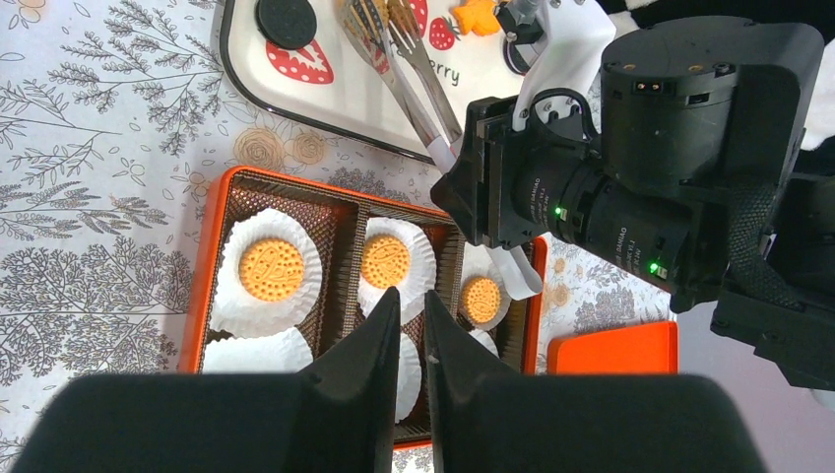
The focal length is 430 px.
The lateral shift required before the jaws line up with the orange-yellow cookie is 0.113 metres to the left.
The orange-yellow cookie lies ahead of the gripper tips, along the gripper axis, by 0.110 metres.
